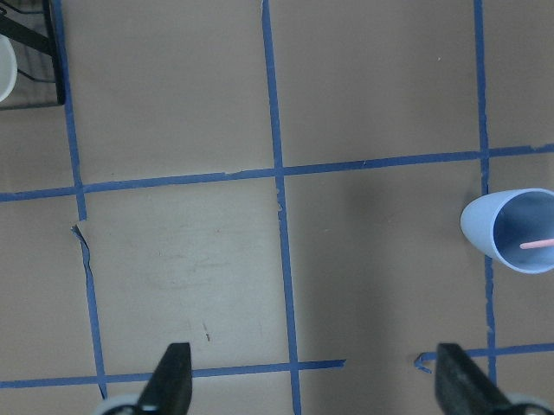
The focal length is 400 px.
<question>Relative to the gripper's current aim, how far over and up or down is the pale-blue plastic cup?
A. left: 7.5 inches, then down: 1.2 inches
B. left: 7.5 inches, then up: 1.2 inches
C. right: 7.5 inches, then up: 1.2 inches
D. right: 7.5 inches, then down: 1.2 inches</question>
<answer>C</answer>
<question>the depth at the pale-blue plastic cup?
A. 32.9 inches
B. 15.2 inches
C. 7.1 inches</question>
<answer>B</answer>
